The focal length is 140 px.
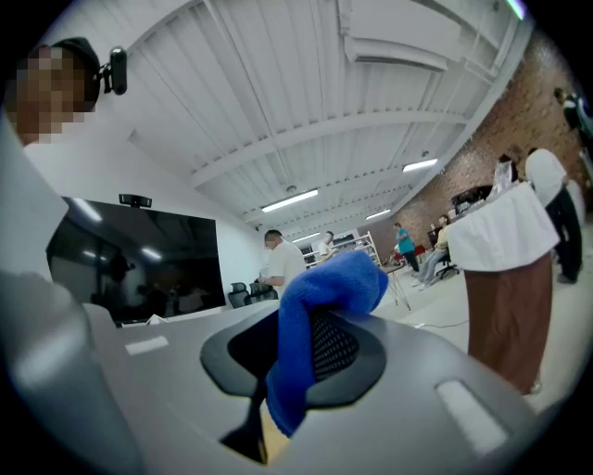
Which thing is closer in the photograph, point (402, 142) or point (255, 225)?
point (402, 142)

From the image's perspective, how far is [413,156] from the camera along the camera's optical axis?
108.61 inches

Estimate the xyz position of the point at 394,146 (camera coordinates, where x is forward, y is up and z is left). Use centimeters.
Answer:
(236.3, 186.8, -206.9)

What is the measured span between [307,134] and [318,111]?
1.176 feet

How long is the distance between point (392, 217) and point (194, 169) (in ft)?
19.208

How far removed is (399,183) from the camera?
3.932 metres

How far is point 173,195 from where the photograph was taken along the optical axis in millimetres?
1477

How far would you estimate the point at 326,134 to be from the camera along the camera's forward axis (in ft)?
5.632

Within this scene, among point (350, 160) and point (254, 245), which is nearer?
point (350, 160)

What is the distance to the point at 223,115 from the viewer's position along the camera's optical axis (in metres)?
1.237

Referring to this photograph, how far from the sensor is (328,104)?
1.428 m

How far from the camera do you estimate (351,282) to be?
0.079m

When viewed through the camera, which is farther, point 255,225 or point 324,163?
point 255,225

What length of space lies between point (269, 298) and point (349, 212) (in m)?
3.920

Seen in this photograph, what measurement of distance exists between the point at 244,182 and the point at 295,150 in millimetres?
1105

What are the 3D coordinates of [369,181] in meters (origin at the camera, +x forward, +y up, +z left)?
(3.328, 1.363, -1.880)

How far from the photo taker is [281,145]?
172.0cm

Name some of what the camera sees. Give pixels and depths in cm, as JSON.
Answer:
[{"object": "cloth", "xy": [296, 339], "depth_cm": 7.2}]
